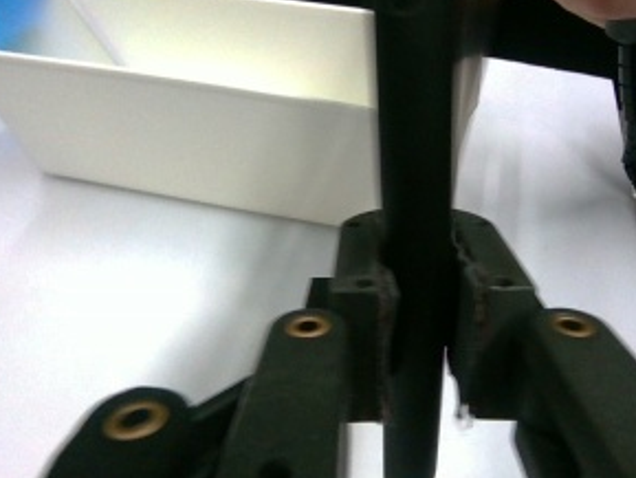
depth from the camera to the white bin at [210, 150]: 262 millimetres
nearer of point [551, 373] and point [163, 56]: point [551, 373]
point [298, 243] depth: 287 millimetres
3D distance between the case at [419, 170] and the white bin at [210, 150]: 201 millimetres
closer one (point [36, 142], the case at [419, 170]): the case at [419, 170]
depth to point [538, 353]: 66 millimetres
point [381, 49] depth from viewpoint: 72 millimetres
